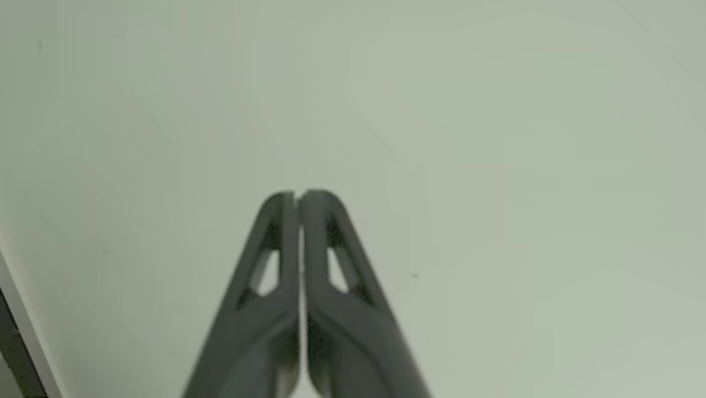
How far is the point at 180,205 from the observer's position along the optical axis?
748mm

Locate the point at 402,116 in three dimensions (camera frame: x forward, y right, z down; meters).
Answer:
(0.692, 0.053, -0.091)

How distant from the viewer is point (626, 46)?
0.660 meters

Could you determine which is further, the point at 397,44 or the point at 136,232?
the point at 136,232

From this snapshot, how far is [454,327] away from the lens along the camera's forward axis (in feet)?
2.881

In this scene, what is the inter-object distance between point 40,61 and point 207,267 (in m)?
0.324

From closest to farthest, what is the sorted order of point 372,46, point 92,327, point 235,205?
point 372,46, point 235,205, point 92,327

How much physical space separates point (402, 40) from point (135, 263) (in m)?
0.440

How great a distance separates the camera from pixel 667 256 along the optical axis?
817 millimetres

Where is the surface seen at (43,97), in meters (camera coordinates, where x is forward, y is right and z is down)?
(0.660, -0.341, -0.111)

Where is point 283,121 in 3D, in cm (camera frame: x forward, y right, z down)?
(68.9, -7.7, -8.6)

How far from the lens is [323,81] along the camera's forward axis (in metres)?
0.664

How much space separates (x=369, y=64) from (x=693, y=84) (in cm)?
33.9

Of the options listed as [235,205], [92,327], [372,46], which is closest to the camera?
[372,46]

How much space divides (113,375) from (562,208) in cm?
66.8

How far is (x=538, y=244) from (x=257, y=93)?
390mm

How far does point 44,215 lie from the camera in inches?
29.56

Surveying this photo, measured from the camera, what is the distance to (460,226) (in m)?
0.781

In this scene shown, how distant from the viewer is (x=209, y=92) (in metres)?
0.665

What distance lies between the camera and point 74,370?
0.914 m

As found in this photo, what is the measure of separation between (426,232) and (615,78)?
269 millimetres

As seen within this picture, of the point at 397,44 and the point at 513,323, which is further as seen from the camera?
the point at 513,323
